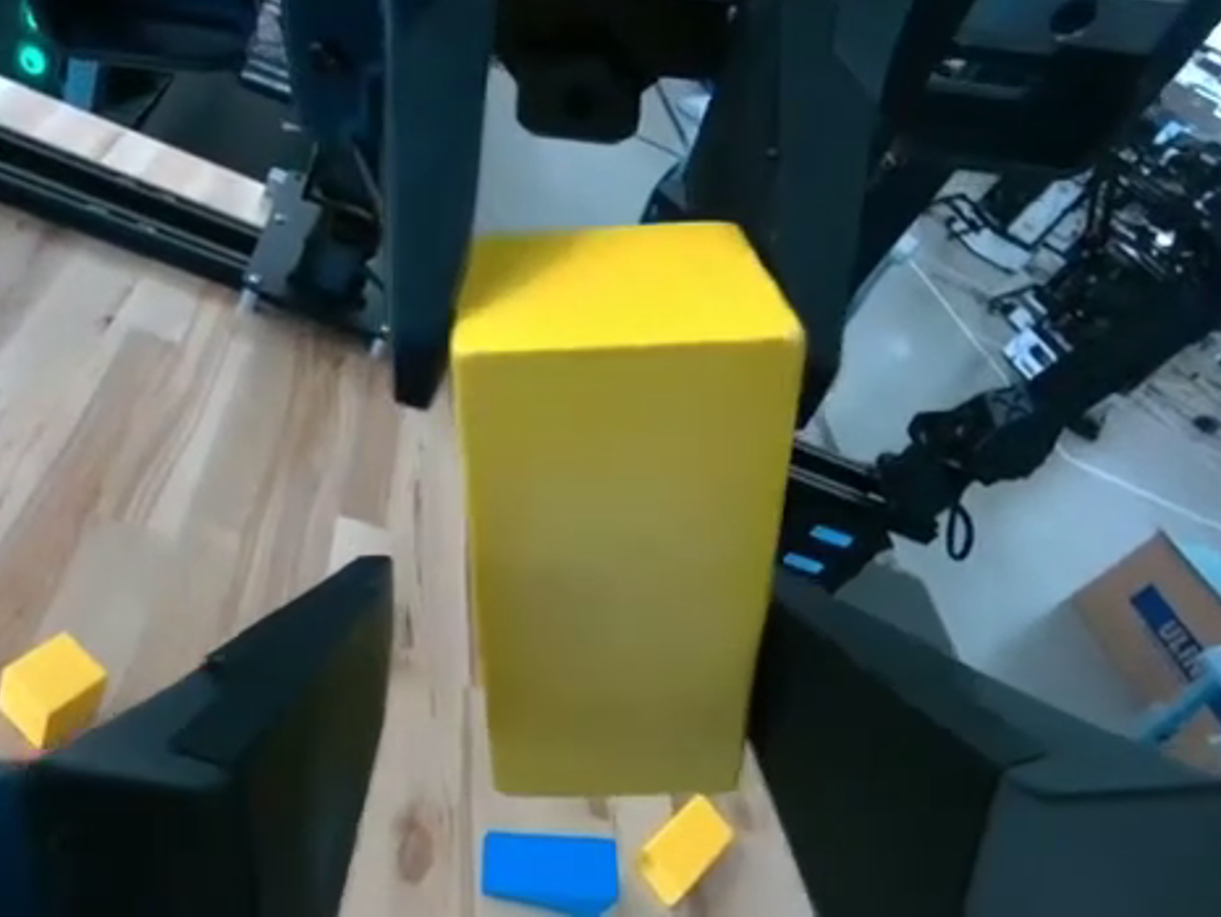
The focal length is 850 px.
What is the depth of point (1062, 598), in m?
3.124
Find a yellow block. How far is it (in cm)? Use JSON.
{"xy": [627, 349], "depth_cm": 7.2}
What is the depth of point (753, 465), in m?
0.078
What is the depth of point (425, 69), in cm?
8.9
